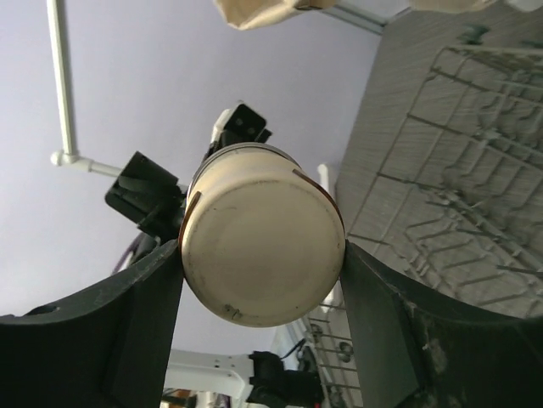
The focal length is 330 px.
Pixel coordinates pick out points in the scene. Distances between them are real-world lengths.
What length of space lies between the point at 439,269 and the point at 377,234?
16.3 centimetres

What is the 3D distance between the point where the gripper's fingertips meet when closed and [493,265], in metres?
0.322

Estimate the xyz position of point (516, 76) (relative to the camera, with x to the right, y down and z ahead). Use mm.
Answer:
(287, -151, 379)

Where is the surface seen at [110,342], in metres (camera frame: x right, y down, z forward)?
(-0.037, 0.032, 0.078)

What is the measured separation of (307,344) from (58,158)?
0.618 m

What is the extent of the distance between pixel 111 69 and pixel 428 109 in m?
0.657

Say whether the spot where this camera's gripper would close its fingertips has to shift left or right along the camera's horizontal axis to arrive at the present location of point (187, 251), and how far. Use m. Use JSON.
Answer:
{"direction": "left", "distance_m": 0.028}

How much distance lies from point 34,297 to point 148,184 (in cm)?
70.2

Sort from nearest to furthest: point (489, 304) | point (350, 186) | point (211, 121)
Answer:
point (489, 304) < point (350, 186) < point (211, 121)

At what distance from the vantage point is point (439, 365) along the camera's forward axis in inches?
2.53

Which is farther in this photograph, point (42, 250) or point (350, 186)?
point (42, 250)

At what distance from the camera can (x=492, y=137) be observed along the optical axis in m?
0.389

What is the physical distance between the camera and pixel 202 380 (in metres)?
0.570

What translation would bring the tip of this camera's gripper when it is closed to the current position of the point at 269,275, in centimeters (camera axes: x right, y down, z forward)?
(0.3, 0.9, -1.9)

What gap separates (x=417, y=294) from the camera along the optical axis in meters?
0.085

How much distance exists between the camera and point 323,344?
2.197 feet

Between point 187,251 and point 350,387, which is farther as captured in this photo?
point 350,387

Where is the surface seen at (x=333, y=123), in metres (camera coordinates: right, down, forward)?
(0.167, -0.213, 0.844)

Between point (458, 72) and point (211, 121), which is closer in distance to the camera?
point (458, 72)

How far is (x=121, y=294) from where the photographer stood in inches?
3.34

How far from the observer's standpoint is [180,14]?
733 millimetres

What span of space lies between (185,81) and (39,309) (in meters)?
0.778

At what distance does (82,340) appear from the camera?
66mm

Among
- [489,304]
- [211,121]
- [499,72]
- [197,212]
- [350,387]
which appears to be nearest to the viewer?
[197,212]

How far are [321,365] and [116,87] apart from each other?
28.50 inches

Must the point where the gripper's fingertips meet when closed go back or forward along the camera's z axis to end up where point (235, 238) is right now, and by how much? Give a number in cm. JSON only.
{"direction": "back", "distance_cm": 2.5}

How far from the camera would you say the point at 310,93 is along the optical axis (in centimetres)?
81.9
